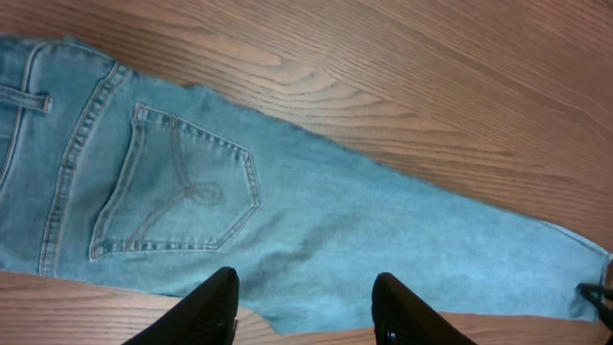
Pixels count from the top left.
How distant is the back pocket near (184, 200) from the gripper fingertips?
About 24.0 cm straight-line.
How distant is the denim near (167, 186) from the gripper fingertips?
About 24.1 cm straight-line.
